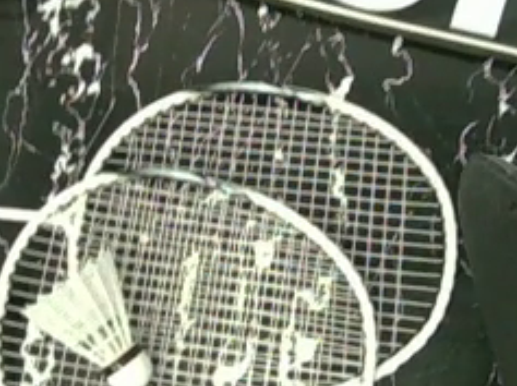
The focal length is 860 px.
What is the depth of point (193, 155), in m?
0.561
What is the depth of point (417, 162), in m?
0.514
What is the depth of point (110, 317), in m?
0.510
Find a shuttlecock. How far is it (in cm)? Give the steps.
Pixel: (79, 315)
Edge pixels: (63, 279), (143, 385)
Apparent span = √((143 − 63)² + (385 − 279)²) = 133 px
Actual span ≈ 7.8 cm
Distance = focal length × actual span ÷ apparent span = 860 × 7.8 ÷ 133 = 50.4 cm
